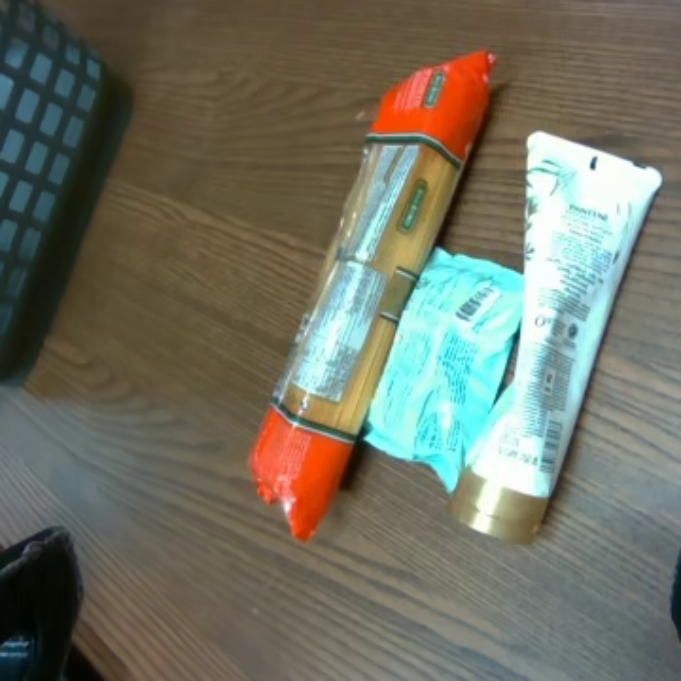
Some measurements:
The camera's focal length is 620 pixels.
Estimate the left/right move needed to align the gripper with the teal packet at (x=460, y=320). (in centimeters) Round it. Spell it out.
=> five centimetres to the right
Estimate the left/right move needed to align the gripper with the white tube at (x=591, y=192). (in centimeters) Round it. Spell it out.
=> eleven centimetres to the right
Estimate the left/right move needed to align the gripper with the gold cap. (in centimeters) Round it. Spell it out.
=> six centimetres to the right
